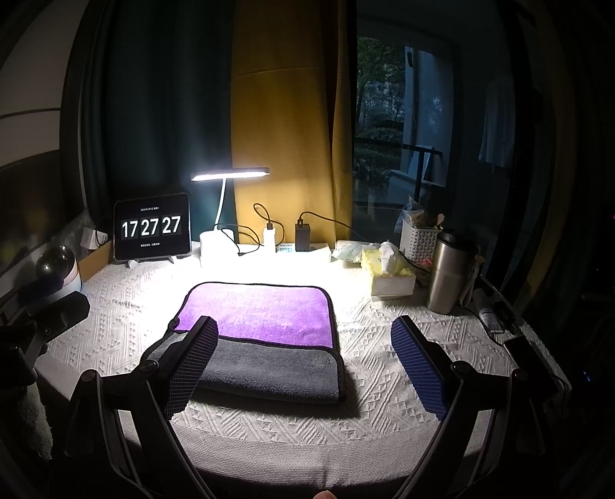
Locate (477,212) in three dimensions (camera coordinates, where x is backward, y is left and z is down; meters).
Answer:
(-1.579, -1.450, -0.318)

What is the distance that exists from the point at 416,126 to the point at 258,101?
2375mm

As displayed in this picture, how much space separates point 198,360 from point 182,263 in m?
0.567

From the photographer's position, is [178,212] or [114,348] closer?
[114,348]

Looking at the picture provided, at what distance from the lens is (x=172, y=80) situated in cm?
44.9

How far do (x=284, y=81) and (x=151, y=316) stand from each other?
1.927 feet

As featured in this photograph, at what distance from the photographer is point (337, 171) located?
0.561 m

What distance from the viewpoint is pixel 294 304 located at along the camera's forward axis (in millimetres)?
458

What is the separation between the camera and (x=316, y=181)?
1.893 feet

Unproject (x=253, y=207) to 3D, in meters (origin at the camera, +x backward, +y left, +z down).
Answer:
(-0.638, 0.142, -0.120)

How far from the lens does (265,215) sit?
25.47 inches

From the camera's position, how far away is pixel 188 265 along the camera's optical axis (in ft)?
1.892

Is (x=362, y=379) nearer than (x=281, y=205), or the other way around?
(x=362, y=379)

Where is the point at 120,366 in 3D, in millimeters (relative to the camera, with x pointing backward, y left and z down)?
(-265, 300, 189)

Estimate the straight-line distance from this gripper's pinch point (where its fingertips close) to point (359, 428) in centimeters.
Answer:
21.9

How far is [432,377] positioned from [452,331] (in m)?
0.398

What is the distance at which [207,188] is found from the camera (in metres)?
0.613

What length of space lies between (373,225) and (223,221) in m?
0.443

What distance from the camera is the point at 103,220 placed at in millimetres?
525

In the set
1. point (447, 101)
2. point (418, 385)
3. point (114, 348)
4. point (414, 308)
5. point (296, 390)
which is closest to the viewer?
point (418, 385)

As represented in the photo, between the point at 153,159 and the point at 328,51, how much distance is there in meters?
0.558

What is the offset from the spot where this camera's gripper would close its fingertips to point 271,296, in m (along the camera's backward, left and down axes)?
(-0.350, 0.070, 0.058)

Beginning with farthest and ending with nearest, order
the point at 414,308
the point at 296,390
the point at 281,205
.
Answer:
the point at 281,205, the point at 414,308, the point at 296,390

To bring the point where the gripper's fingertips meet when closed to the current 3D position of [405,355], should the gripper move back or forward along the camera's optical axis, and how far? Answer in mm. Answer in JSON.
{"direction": "back", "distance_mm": 35}

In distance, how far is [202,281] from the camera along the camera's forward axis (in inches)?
20.33

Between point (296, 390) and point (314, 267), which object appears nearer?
point (296, 390)

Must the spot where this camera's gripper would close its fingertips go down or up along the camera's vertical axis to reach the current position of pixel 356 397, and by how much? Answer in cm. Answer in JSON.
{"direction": "down", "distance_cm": 16.3}
